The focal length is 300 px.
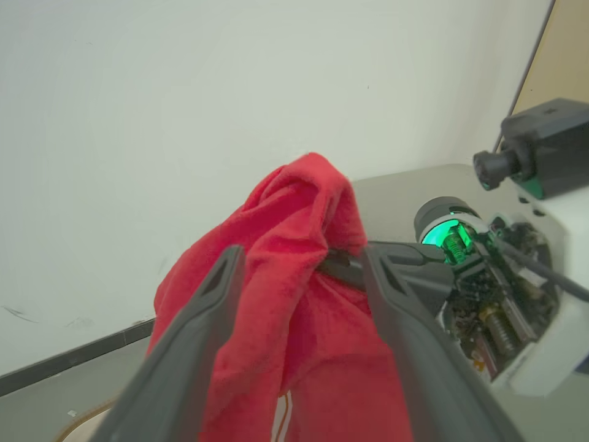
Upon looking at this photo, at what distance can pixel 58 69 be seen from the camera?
1.359ft

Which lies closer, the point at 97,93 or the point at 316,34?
the point at 97,93

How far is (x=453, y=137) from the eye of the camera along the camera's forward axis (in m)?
1.250

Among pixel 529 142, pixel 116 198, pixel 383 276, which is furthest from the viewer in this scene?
pixel 116 198

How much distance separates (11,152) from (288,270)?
51.0 cm

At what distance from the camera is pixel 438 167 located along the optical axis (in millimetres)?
1227

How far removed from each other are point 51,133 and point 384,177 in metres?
0.851

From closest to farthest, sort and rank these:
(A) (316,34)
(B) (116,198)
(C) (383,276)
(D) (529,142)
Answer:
(C) (383,276) → (D) (529,142) → (B) (116,198) → (A) (316,34)

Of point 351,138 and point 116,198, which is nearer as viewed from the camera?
point 116,198

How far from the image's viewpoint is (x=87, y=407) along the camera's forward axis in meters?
0.563

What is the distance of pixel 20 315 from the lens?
52.6 centimetres

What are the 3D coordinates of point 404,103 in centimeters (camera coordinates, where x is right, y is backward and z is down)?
(34.6, -93.0, -37.2)

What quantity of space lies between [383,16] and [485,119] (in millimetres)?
956

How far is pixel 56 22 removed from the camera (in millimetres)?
389

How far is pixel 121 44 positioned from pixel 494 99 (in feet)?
5.021

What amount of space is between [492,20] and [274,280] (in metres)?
1.387

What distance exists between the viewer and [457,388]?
5.7 centimetres

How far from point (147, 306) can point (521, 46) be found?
68.90 inches

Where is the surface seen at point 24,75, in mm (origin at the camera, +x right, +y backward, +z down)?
(-363, -395, -196)

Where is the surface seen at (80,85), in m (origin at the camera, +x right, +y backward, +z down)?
(-0.315, -0.439, -0.200)

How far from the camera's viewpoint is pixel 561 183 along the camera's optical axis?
0.116 meters

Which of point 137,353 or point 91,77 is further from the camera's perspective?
point 137,353

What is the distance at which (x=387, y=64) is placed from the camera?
0.808m
